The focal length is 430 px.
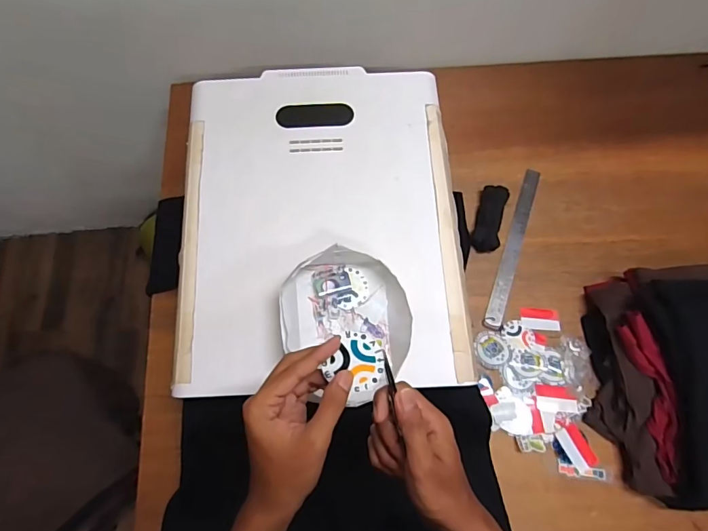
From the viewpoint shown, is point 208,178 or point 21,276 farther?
point 21,276

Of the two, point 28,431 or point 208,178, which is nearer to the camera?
point 208,178

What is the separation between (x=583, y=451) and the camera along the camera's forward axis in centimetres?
70.6

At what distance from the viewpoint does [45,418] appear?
0.969 meters

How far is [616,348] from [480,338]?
0.664ft

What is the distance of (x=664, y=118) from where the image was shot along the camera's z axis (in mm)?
914

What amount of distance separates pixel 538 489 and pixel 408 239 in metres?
0.441

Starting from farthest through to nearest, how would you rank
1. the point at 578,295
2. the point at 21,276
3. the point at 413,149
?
1. the point at 21,276
2. the point at 578,295
3. the point at 413,149

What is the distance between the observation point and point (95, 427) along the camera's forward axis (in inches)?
40.85

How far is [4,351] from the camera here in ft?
4.739

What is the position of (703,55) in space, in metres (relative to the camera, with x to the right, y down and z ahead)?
(0.725, -0.438, 0.949)

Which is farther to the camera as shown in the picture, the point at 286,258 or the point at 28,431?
the point at 28,431

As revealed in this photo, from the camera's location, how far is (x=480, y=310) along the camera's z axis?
772mm

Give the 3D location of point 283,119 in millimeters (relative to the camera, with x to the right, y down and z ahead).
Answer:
(-114, -234, 682)

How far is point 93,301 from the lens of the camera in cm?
155.5

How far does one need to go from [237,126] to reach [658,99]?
858 millimetres

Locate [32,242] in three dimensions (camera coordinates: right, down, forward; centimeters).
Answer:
(-128.2, -9.3, 164.0)

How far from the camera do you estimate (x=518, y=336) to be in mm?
760

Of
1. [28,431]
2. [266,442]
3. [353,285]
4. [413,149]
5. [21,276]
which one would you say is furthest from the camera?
[21,276]

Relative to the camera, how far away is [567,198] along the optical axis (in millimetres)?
862

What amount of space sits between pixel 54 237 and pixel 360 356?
1.740 m

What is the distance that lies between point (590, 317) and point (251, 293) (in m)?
0.576

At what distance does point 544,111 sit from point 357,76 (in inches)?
18.13
